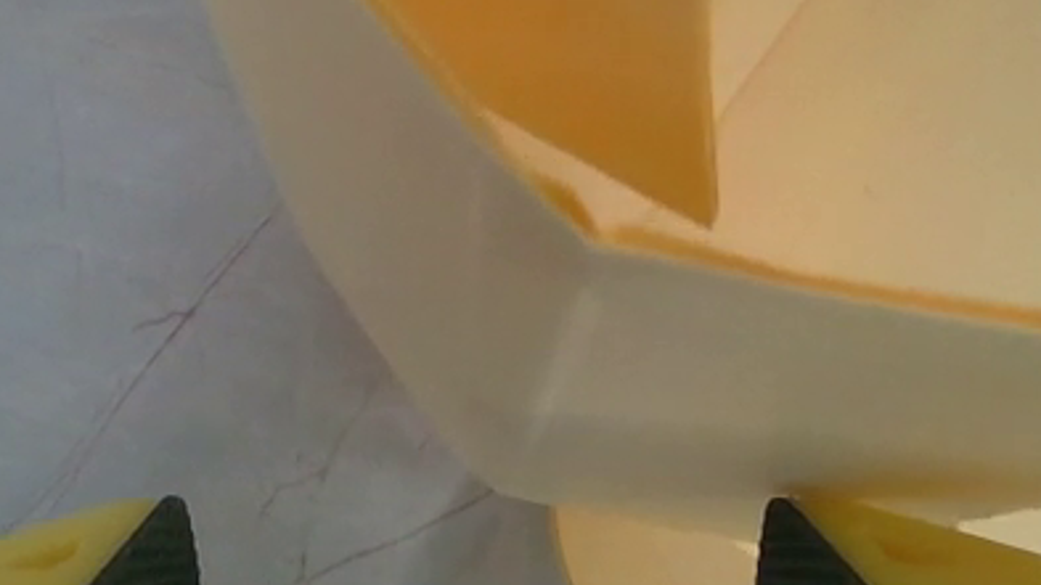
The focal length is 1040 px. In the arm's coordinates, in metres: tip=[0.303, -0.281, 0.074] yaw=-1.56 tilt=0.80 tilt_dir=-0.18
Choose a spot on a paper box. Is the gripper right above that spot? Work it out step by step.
Paper box: pixel (761, 117)
Where the gripper would land: (400, 543)
Gap right in the picture ≈ 0.059 m
Gap up in the picture ≈ 0.064 m
Picture right, in the arm's axes = (cos(yaw), sin(yaw)) = (cos(-1.56), sin(-1.56)) = (0.011, -1.000)
Picture up, in the arm's axes = (-sin(yaw), cos(yaw)) = (1.000, 0.011)
Move = gap right × picture right + gap up × picture up = 0.059 × (0.011, -1.000) + 0.064 × (1.000, 0.011) = (0.065, -0.058) m
Target = tip + move = (0.303, -0.281) + (0.065, -0.058) = (0.368, -0.339) m
Length of the move = √(0.065² + (-0.058)²) = 0.087 m
Lined up (within 0.02 m)? 0.087 ≥ 0.02, so no
